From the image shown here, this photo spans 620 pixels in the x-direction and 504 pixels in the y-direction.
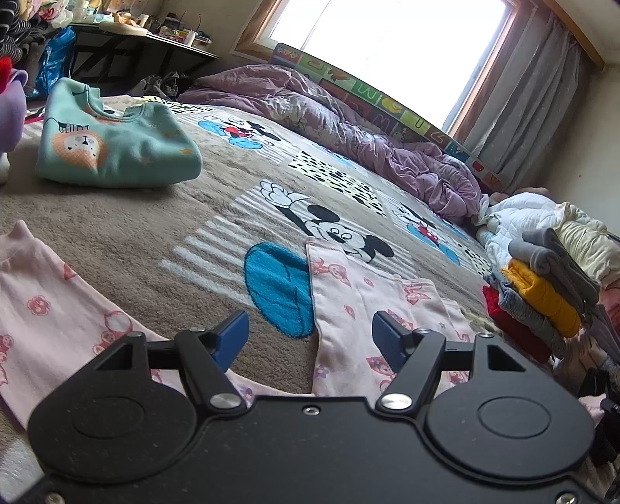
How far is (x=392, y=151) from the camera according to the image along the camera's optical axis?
1.412m

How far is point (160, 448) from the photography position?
0.138 ft

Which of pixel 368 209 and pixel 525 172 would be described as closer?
pixel 368 209

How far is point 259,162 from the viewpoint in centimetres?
56.6

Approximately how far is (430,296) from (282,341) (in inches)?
11.07

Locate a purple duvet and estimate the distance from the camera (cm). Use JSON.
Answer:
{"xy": [349, 128], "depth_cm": 134.5}

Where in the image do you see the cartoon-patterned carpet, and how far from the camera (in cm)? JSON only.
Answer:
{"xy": [155, 233], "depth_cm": 23.1}

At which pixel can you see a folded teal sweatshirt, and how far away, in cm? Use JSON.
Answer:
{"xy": [112, 151], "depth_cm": 23.7}

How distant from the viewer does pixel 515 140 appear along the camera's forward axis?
1.453 metres

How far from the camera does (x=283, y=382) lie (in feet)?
0.579

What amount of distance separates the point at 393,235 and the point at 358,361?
1.331 feet

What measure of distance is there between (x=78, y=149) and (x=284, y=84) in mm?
1334

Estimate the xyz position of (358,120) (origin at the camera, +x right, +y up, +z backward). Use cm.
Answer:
(25.8, 71.6, -148.1)

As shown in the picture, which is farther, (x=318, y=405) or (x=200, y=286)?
(x=200, y=286)

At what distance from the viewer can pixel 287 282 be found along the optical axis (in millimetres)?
270

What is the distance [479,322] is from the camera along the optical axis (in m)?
0.439

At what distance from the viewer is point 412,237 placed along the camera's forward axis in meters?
0.656

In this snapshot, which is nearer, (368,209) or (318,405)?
(318,405)

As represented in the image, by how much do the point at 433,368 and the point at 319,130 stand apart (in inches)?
51.82

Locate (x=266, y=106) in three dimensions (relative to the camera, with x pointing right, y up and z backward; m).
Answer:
(-0.207, 0.654, -1.192)
